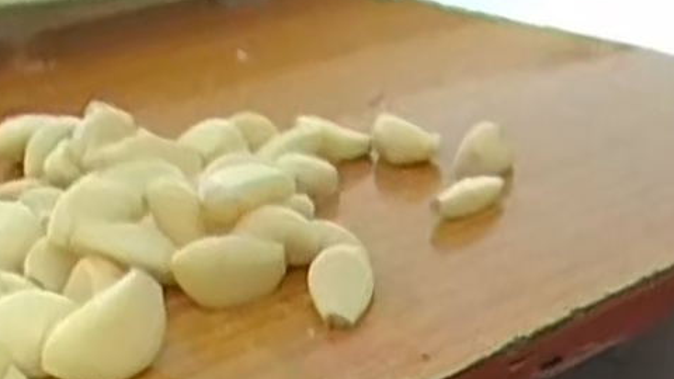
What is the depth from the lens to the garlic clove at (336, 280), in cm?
26.4
